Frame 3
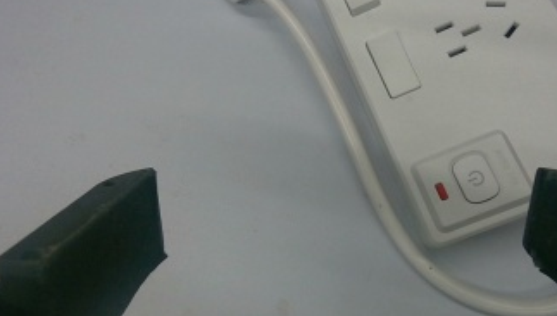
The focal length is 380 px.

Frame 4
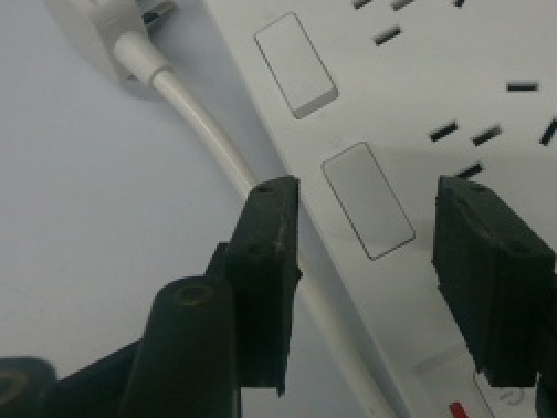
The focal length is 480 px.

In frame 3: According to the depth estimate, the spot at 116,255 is 0.076 m from the camera.
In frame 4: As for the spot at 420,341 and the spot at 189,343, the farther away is the spot at 420,341.
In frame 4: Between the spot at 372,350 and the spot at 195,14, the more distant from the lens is the spot at 195,14.
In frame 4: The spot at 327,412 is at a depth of 0.149 m.
